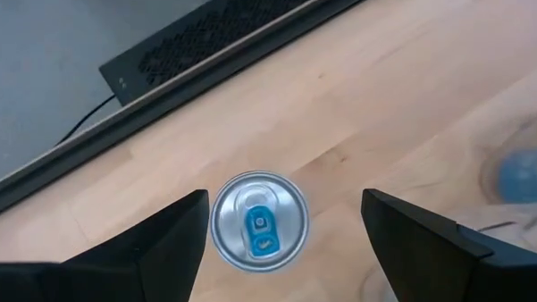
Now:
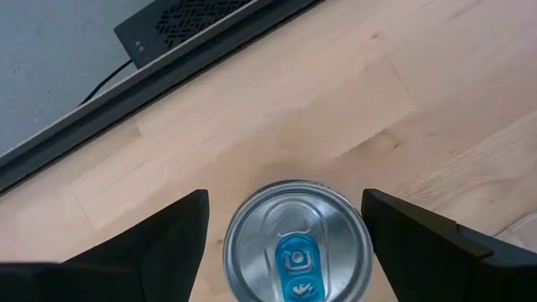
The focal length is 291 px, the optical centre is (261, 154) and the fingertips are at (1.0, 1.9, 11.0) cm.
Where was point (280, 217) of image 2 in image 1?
[247, 195]
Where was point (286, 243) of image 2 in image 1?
[252, 213]
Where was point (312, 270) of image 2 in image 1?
[270, 230]
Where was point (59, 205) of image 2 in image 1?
[56, 220]
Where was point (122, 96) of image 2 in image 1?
[116, 125]
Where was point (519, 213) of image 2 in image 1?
[442, 209]
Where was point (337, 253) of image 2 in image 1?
[287, 218]
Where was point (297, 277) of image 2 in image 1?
[261, 235]
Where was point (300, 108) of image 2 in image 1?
[266, 131]
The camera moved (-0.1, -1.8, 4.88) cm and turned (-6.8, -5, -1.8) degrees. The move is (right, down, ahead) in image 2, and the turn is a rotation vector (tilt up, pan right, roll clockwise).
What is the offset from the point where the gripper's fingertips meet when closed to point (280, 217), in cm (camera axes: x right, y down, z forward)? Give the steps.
Match in image 1: (247, 195)
Lens distortion: small
Without the rotation = (247, 195) rotated by (6.8, 5, 1.8) degrees = (272, 160)
Parallax in y = 160 − 217 = -57 px
Pixels from centre = 160 − 154 = 6 px
Depth = (focal length × move down − pixels from centre × move ahead) ÷ parallax = (291 × (-1.8) − 6 × 4.88) ÷ (-57) = (-523.8 − 29.28) ÷ (-57) = -553.08 ÷ (-57) = 9.7 cm
Right of the camera = (x − centre x) × depth ÷ focal length = (280 − 261) × 9.7 ÷ 291 = 0.6 cm
Down from the camera = (y − centre y) × depth ÷ focal length = (217 − 154) × 9.7 ÷ 291 = 2.1 cm
Offset = (right, down, depth) − fingertips = (0.6, 2.1, 9.7) − (1.0, 1.9, 11.0) = (-0.4, 0.2, -1.3) cm
Between the fingers? yes
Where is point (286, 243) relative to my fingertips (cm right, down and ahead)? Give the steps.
Match in image 1: (252, 213)
Lens distortion: small
Without the rotation = (252, 213) rotated by (6.8, 5, 1.8) degrees = (276, 178)
Parallax in y = 178 − 243 = -65 px
Pixels from centre = 178 − 154 = 24 px
Depth = (focal length × move down − pixels from centre × move ahead) ÷ parallax = (291 × (-1.8) − 24 × 4.88) ÷ (-65) = (-523.8 − 117.12) ÷ (-65) = -640.92 ÷ (-65) = 9.9 cm
Right of the camera = (x − centre x) × depth ÷ focal length = (286 − 261) × 9.9 ÷ 291 = 0.9 cm
Down from the camera = (y − centre y) × depth ÷ focal length = (243 − 154) × 9.9 ÷ 291 = 3.0 cm
Offset = (right, down, depth) − fingertips = (0.9, 3.0, 9.9) − (1.0, 1.9, 11.0) = (-0.1, 1.1, -1.1) cm
Between the fingers? yes
